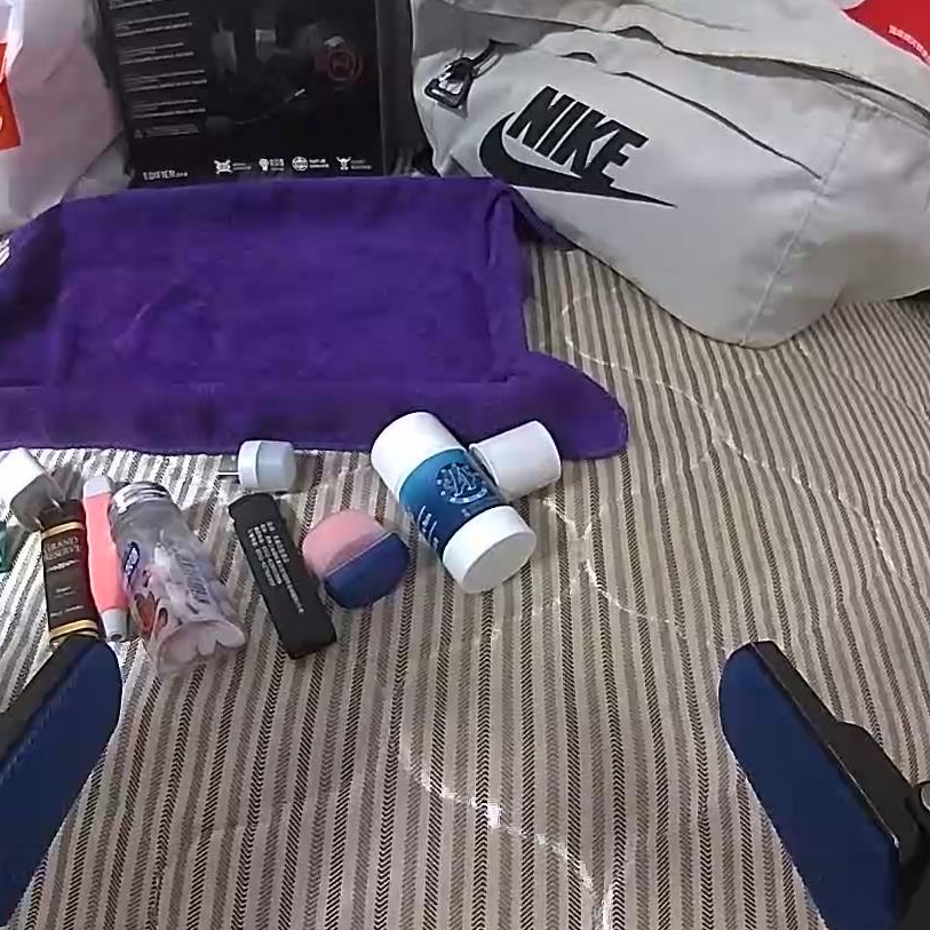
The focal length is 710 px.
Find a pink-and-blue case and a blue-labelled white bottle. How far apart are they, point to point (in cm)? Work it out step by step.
Pink-and-blue case: pixel (357, 556), depth ≈ 27.1 cm
Blue-labelled white bottle: pixel (454, 505), depth ≈ 26.9 cm
Difference in the image plane ≈ 4.3 cm
Depth difference = 27.1 - 26.9 = 0.2 cm
Total distance = √(difference in the image plane² + depth difference²) = √(4.3² + 0.2²) = 4.3 cm
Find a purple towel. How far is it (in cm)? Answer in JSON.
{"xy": [237, 316], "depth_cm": 39.9}
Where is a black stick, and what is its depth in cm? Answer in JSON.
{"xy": [283, 573], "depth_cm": 27.5}
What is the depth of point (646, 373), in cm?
36.5
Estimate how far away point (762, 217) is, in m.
0.313
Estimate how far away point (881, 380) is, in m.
0.361
